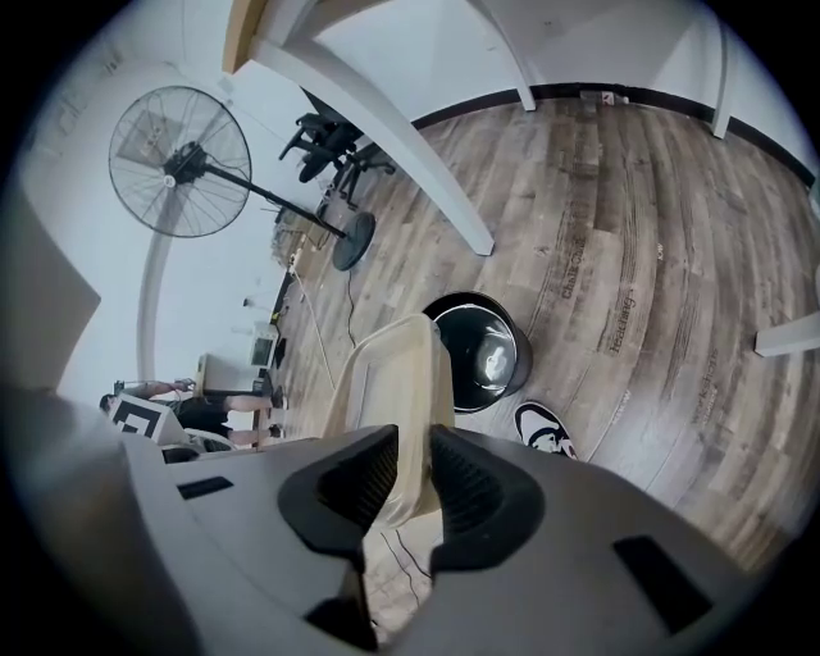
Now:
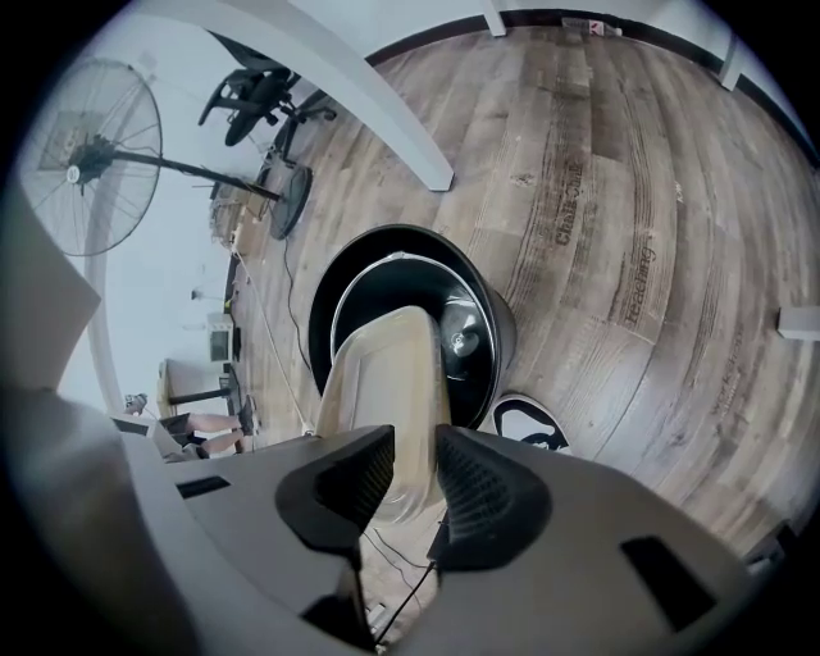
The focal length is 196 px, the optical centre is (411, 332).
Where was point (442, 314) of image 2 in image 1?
[480, 343]
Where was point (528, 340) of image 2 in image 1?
[540, 363]
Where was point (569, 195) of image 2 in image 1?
[573, 262]
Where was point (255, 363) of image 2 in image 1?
[299, 371]
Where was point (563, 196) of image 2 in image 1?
[569, 263]
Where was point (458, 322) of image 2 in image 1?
[491, 348]
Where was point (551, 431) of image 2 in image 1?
[557, 426]
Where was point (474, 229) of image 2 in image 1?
[506, 285]
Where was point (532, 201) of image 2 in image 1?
[547, 267]
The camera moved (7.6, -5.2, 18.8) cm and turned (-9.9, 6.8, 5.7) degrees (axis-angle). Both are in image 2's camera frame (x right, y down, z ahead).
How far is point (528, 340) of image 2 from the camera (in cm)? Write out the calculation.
Match in image 1: (540, 363)
Lens distortion: too large to triangulate
Depth ≈ 35.2 cm
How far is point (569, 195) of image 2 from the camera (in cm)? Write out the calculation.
Match in image 1: (573, 262)
Lens distortion: too large to triangulate
Depth ≈ 29.1 cm
